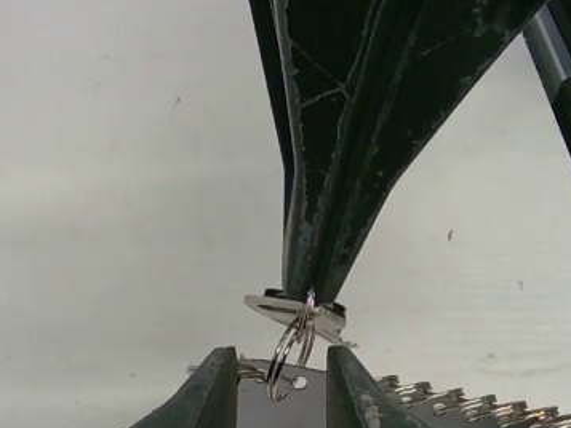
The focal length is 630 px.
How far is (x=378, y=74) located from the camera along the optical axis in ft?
0.32

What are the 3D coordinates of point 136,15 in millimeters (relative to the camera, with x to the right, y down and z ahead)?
(-94, -125, 407)

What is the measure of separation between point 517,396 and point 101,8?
339mm

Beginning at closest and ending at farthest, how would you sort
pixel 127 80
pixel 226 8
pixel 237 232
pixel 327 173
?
pixel 327 173 → pixel 237 232 → pixel 127 80 → pixel 226 8

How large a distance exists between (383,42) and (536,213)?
231 millimetres

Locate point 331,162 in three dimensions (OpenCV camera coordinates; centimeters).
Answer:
(0.8, -0.9, 11.0)

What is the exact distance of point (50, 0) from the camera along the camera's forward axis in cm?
42.0

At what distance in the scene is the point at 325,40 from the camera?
94mm

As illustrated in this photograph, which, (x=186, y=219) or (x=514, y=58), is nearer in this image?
(x=186, y=219)

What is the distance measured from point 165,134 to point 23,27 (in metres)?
0.14

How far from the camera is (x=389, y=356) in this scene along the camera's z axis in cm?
25.2

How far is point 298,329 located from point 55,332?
6.35 inches

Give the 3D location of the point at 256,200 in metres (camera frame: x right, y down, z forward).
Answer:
(-0.014, -0.006, 0.307)

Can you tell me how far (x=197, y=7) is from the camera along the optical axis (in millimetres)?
411

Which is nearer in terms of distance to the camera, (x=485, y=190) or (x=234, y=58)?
(x=485, y=190)

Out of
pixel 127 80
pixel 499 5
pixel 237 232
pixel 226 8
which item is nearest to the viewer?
pixel 499 5

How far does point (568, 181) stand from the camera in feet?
1.02

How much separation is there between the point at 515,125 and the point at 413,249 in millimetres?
103

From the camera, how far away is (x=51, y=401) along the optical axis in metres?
0.24

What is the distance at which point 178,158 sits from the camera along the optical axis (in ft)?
1.07

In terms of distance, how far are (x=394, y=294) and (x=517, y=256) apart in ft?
0.20

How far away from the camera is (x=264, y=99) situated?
1.159 feet
